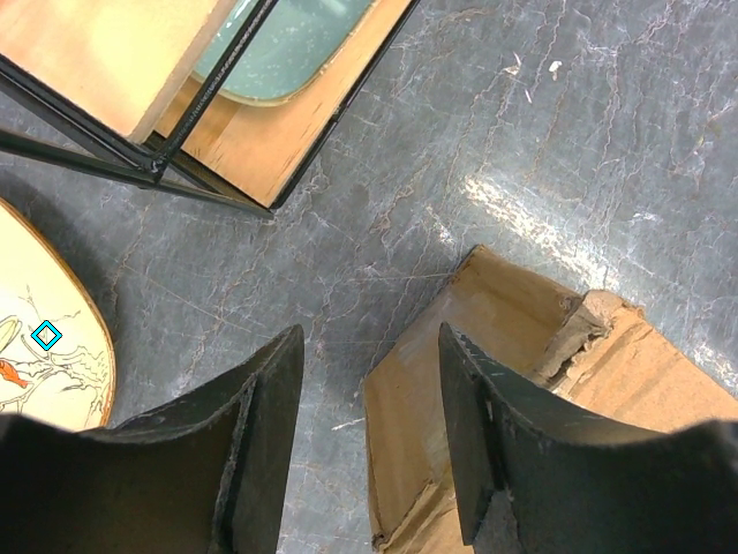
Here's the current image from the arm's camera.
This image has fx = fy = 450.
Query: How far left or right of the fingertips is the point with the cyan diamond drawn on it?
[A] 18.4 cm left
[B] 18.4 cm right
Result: A
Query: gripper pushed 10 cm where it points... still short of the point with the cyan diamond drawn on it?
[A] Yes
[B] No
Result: B
